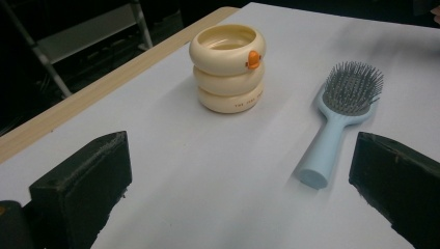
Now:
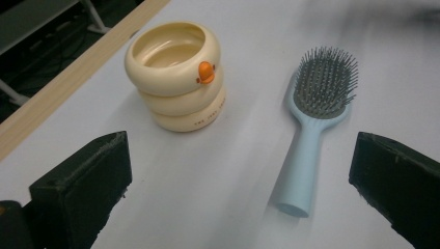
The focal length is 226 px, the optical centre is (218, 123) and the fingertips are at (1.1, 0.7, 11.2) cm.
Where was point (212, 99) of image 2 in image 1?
[253, 87]
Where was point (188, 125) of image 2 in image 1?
[229, 105]
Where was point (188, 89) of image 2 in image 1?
[236, 71]
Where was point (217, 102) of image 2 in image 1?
[256, 91]
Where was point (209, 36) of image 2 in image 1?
[259, 35]
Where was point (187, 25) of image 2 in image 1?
[242, 28]
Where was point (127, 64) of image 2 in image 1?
[191, 47]
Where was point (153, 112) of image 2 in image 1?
[201, 91]
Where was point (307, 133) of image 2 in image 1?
[331, 125]
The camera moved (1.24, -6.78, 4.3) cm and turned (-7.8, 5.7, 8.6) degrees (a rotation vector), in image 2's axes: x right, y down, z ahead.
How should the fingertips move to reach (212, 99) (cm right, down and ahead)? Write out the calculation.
Same point in image 1: (253, 87)
Lens distortion: small
With the camera's turn undone = (253, 87) rotated by (7.8, -5.7, -8.6) degrees = (223, 52)
Parallax in y = 52 - 99 = -47 px
Pixels from centre = 52 - 123 = -71 px
Depth = (focal length · move down - pixels from centre · move ahead) / parallax = (226 · (-6.78) - (-71) · 4.3) / (-47) = (-1532.28 - (-305.3)) / (-47) = -1226.98 / (-47) = 26.1 cm
Right of the camera ≈ -0.8 cm
Down from the camera ≈ -2.9 cm
Offset = (right, down, depth) - fingertips = (-0.8, -2.9, 26.1) - (1.1, 0.7, 11.2) = (-1.9, -3.6, 14.9) cm
Is that point where the fingertips would close? no
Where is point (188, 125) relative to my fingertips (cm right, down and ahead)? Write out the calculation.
Same point in image 1: (229, 105)
Lens distortion: small
With the camera's turn undone = (229, 105) rotated by (7.8, -5.7, -8.6) degrees = (201, 74)
Parallax in y = 74 - 125 = -51 px
Pixels from centre = 74 - 123 = -49 px
Depth = (focal length · move down - pixels from centre · move ahead) / parallax = (226 · (-6.78) - (-49) · 4.3) / (-51) = (-1532.28 - (-210.7)) / (-51) = -1321.58 / (-51) = 25.9 cm
Right of the camera = (x - centre x) · depth / focal length = (188 - 218) · 25.9 / 226 = -3.4 cm
Down from the camera = (y - centre y) · depth / focal length = (125 - 123) · 25.9 / 226 = 0.2 cm
Offset = (right, down, depth) - fingertips = (-3.4, 0.2, 25.9) - (1.1, 0.7, 11.2) = (-4.5, -0.5, 14.7) cm
Is that point where the fingertips would close? no
